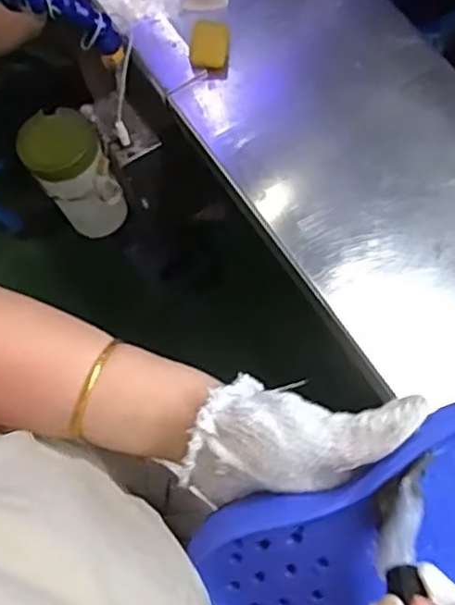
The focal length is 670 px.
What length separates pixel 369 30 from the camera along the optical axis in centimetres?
67.0

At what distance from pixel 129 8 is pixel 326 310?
1.250 ft

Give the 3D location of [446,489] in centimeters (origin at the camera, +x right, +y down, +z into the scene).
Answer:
(10.6, 9.1, 31.4)

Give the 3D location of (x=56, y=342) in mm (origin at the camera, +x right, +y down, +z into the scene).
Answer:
(-91, 23, 373)

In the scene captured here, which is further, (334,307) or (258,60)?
(258,60)

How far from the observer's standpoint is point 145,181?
0.730m

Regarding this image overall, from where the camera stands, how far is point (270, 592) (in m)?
0.344

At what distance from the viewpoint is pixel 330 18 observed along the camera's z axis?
678mm

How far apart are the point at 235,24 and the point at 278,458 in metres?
0.504

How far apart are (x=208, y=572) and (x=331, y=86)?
475 mm

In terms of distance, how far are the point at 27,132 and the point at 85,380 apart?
0.410 meters

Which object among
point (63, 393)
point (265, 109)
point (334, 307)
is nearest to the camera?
point (63, 393)

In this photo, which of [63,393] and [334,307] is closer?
[63,393]

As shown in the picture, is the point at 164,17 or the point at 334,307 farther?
the point at 164,17

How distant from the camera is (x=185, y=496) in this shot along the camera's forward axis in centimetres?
43.7

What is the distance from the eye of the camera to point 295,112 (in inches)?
25.46

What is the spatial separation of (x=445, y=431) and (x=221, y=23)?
49.8 centimetres

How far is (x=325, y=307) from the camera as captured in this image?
562 millimetres

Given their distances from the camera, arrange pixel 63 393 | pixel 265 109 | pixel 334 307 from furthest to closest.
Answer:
pixel 265 109
pixel 334 307
pixel 63 393

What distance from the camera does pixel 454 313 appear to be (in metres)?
0.546

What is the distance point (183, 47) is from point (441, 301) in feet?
1.144

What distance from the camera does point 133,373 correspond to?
0.368 m

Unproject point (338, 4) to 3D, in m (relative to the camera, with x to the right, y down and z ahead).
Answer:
(0.113, -0.296, 0.685)
